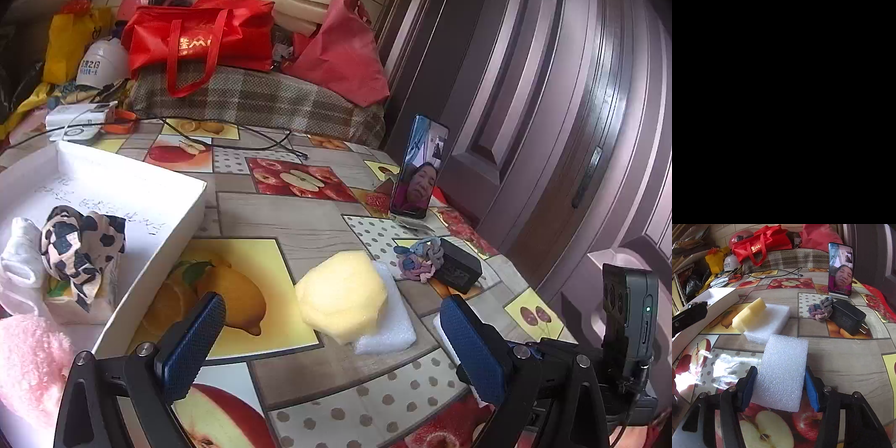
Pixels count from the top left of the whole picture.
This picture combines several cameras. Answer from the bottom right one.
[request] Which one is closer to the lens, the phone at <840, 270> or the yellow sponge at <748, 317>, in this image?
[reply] The yellow sponge
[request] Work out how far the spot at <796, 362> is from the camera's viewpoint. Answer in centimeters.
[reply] 11.4 centimeters
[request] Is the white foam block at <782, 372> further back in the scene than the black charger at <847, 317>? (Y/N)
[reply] N
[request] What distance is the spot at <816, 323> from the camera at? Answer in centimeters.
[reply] 19.4 centimeters
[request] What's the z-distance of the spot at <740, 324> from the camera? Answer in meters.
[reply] 0.151 meters
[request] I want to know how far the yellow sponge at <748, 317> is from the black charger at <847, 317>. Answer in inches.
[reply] 6.4 inches
